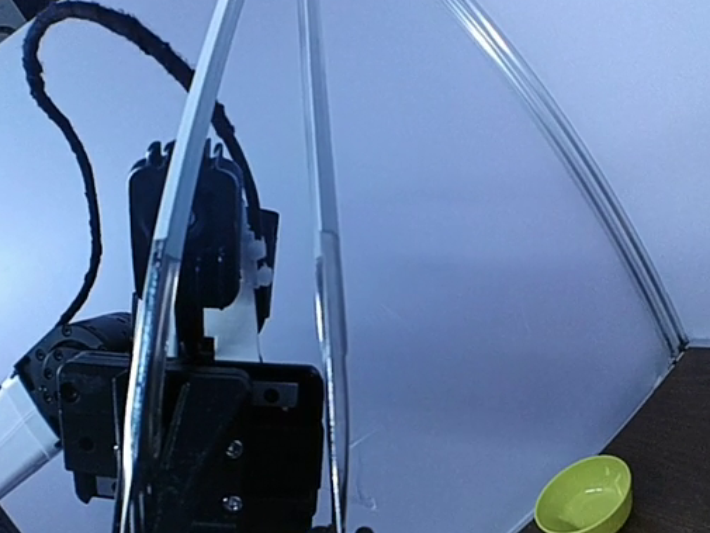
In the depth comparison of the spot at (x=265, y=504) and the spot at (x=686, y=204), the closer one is the spot at (x=265, y=504).
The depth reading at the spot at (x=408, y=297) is 565 mm.
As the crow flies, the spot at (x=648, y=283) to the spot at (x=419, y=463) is 426 mm.
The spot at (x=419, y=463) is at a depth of 547 mm.
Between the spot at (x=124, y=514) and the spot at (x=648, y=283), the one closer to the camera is the spot at (x=124, y=514).
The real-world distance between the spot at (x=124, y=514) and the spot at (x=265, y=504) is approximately 71 mm.
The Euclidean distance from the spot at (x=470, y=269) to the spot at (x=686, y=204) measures 303 mm.
